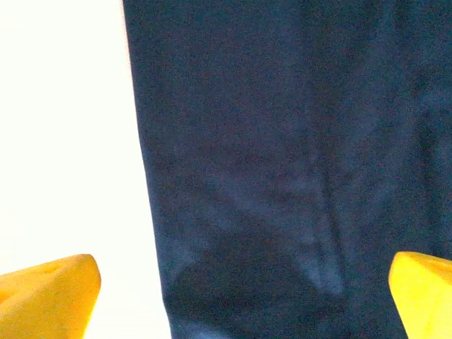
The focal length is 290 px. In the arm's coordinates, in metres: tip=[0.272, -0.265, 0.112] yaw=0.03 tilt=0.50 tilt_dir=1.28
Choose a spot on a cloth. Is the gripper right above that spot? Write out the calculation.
Cloth: pixel (307, 109)
Spot straight below the gripper: (218, 218)
Gap right in the image ~ 0.061 m
Gap up in the image ~ 0.070 m
Image right, in the arm's axes = (cos(yaw), sin(yaw)) = (cos(0.03), sin(0.03)) = (1.000, 0.030)
Image up, in the arm's axes = (-sin(yaw), cos(yaw)) = (-0.030, 1.000)
Move = gap right * image right + gap up * image up = 0.061 * (1.000, 0.030) + 0.070 * (-0.030, 1.000) = (0.059, 0.072) m
New position = tip + move = (0.272, -0.265) + (0.059, 0.072) = (0.331, -0.193) m
Length of the move = sqrt(0.059**2 + 0.072**2) = 0.093 m
Lined up (within 0.02 m)? 0.093 >= 0.02, so no
